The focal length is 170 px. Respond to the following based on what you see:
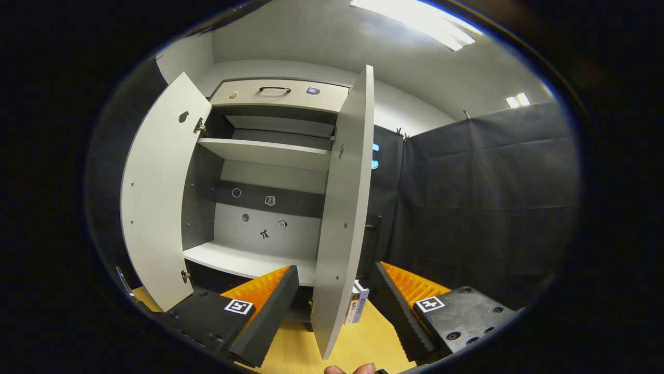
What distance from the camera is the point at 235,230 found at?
0.637 metres

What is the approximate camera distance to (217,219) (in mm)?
619

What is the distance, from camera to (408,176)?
1.204 m

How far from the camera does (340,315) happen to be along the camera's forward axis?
0.186 m

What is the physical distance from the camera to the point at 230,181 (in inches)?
25.66

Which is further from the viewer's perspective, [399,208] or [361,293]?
[399,208]

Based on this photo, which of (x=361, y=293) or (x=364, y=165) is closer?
(x=364, y=165)

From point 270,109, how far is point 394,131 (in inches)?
48.33

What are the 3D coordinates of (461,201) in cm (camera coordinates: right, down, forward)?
(72.3, 7.0, 73.1)

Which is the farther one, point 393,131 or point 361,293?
point 393,131

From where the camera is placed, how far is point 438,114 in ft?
7.192

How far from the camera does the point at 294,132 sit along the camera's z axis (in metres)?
0.708

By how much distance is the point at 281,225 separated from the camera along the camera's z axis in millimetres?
696

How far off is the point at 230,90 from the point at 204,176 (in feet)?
1.258

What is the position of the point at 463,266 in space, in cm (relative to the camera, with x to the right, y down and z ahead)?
(68.3, 45.1, 58.3)

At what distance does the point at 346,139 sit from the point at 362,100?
10.0 centimetres

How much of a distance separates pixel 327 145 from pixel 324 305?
715mm

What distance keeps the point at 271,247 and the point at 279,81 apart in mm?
773

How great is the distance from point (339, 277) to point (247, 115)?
0.649 metres

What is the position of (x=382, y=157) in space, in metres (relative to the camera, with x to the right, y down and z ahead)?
(0.391, -0.299, 1.259)

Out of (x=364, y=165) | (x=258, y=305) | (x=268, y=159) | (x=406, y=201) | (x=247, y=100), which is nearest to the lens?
(x=258, y=305)

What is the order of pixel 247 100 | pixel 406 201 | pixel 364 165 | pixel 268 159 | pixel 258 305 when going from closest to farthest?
pixel 258 305 → pixel 364 165 → pixel 247 100 → pixel 268 159 → pixel 406 201

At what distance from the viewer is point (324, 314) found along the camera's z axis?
0.249 metres
